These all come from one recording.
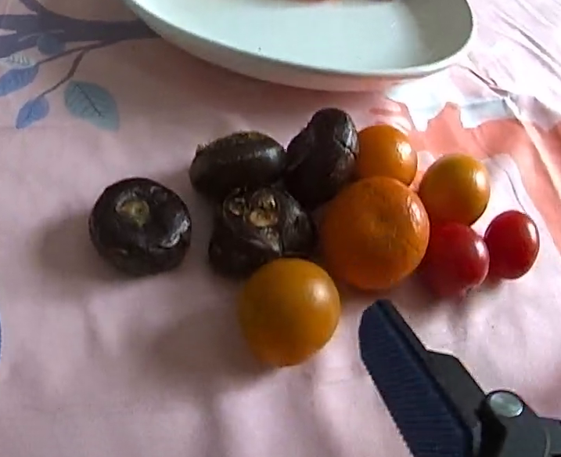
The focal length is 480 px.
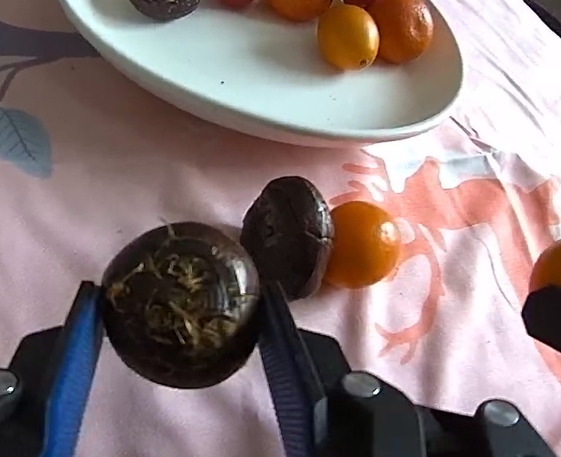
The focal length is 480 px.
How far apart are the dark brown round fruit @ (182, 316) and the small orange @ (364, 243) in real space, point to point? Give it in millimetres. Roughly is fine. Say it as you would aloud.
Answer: ninety-five millimetres
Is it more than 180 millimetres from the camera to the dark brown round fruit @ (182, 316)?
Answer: no
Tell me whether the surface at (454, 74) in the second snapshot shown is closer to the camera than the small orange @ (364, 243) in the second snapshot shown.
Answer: no
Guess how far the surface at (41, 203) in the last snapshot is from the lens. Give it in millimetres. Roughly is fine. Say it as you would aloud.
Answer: one hundred seventy-seven millimetres
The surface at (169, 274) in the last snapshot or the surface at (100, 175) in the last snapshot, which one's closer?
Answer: the surface at (169, 274) in the last snapshot
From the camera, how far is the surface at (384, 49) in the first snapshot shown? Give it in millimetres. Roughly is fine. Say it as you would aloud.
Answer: two hundred ninety-seven millimetres
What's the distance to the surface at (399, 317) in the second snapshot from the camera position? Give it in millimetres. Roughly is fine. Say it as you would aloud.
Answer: two hundred six millimetres
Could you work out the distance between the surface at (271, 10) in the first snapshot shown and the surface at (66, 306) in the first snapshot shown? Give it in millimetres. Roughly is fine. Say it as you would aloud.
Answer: two hundred thirty-one millimetres
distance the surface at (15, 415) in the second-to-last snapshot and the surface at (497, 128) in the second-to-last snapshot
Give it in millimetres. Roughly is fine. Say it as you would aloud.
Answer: two hundred ninety-five millimetres
